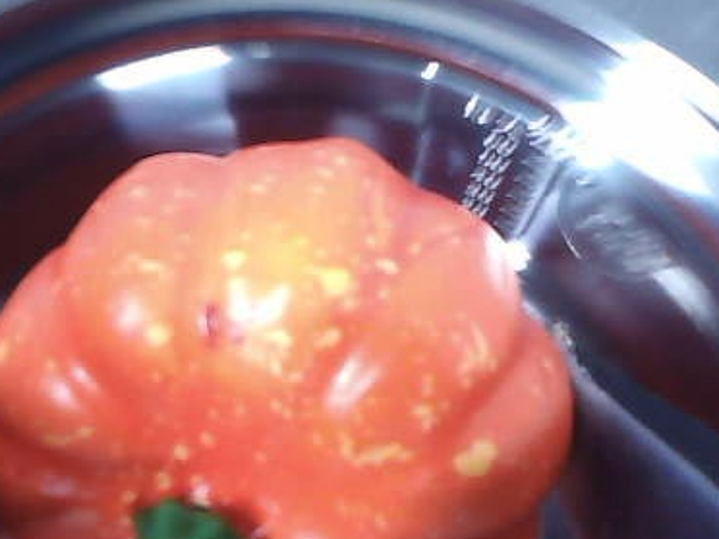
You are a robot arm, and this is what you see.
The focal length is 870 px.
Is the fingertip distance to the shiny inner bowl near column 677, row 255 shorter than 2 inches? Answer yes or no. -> no
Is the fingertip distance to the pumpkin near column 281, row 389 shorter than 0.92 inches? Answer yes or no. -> no
